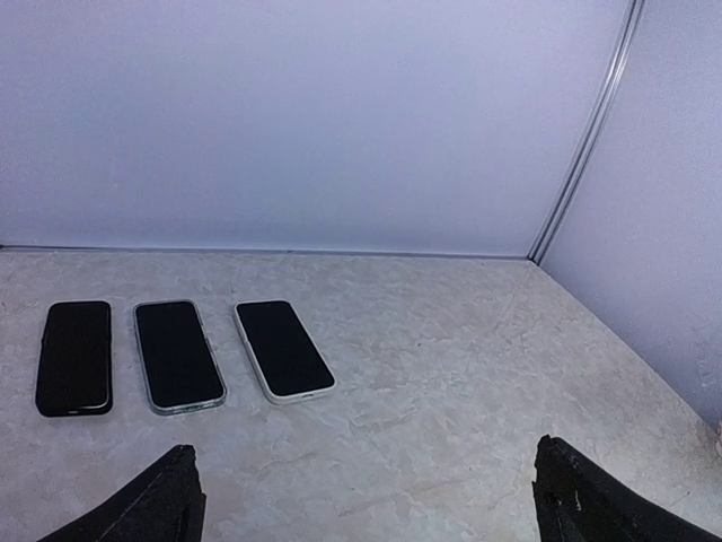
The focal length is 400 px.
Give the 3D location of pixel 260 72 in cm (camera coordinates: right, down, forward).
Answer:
(-13.6, -26.5, 47.5)

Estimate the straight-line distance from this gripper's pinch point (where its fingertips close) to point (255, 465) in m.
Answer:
0.252

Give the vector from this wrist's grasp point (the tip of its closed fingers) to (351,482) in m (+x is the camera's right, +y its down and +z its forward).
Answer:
(-0.011, 0.132, 0.219)

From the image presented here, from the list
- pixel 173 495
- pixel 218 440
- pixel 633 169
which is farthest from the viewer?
pixel 633 169

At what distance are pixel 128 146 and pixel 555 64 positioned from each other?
30.64 inches

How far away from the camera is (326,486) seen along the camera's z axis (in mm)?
303

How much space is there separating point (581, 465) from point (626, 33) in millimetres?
1035

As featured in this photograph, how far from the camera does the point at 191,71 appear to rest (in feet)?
1.422

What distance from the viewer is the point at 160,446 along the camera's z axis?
0.283m

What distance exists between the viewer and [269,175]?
1.863 ft

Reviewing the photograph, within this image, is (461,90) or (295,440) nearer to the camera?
(295,440)

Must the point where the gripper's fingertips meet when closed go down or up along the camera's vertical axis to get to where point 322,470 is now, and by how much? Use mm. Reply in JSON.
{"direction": "down", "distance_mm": 121}

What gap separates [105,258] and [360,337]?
0.361 metres

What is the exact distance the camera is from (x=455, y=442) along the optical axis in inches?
15.08

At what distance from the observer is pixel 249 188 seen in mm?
565

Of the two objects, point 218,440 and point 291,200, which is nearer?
point 218,440

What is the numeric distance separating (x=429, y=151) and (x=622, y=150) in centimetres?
49.9

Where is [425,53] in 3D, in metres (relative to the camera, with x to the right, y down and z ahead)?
(0.100, -0.342, 0.556)

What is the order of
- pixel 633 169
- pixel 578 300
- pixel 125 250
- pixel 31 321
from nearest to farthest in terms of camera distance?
pixel 31 321 → pixel 125 250 → pixel 633 169 → pixel 578 300

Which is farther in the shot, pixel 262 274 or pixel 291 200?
pixel 291 200

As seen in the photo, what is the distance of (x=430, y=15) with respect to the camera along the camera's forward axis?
1.703 feet

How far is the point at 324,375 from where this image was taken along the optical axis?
0.400m

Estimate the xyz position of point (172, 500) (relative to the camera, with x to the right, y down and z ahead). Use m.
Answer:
(-0.046, 0.055, 0.077)

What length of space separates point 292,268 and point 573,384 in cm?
45.8

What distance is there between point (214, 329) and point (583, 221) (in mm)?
853

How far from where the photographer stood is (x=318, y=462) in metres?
0.323

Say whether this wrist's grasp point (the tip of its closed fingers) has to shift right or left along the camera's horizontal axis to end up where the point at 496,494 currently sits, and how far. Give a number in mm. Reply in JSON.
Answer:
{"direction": "right", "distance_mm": 130}
